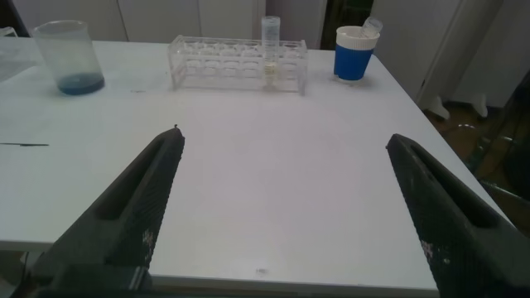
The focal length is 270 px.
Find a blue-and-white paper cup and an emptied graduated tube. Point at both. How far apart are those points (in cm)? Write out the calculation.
Blue-and-white paper cup: pixel (354, 48), depth ≈ 47.9 cm
Emptied graduated tube: pixel (269, 21), depth ≈ 42.8 cm
Gap across the image ≈ 15.4 cm
Depth gap = 47.9 − 42.8 = 5.1 cm
Total distance = √(gap across the image² + depth gap²) = √(15.4² + 5.1²) = 16.2 cm
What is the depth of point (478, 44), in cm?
158.7
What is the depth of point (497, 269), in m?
0.06
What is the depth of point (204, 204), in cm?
28.8
